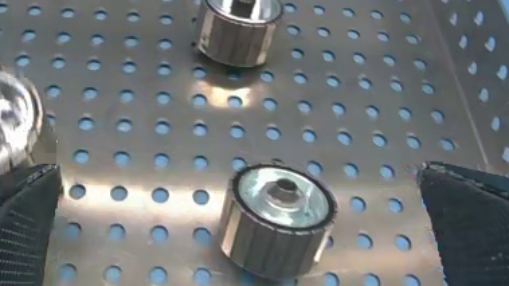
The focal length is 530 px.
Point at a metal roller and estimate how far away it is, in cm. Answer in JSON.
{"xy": [237, 19], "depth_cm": 23.6}
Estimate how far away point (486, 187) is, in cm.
8.2
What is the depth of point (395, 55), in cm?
27.5
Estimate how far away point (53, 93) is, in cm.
23.8
